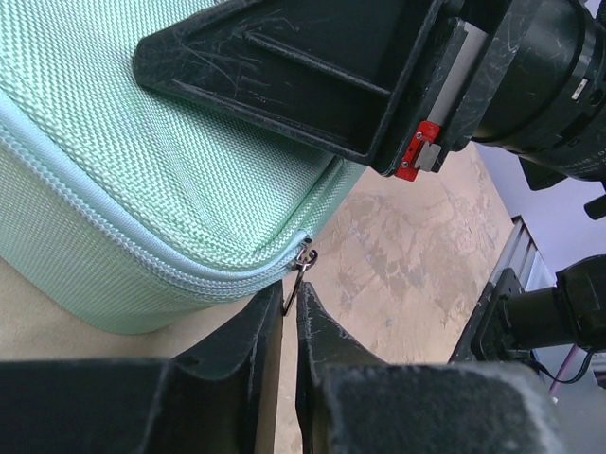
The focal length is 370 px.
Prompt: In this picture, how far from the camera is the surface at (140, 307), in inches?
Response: 4.7 in

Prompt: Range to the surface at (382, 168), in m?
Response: 0.118 m

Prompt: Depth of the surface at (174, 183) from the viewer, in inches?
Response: 3.9 in

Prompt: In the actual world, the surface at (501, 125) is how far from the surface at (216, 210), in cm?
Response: 11.1 cm

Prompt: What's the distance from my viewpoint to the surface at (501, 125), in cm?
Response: 13.9 cm

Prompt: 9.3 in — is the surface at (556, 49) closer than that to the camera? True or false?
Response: True

